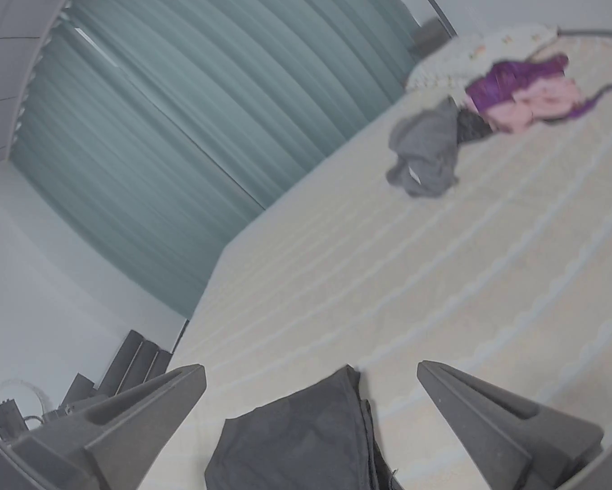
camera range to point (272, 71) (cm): 128.6
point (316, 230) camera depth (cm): 70.7
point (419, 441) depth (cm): 18.3
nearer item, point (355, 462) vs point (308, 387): point (355, 462)
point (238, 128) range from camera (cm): 147.2
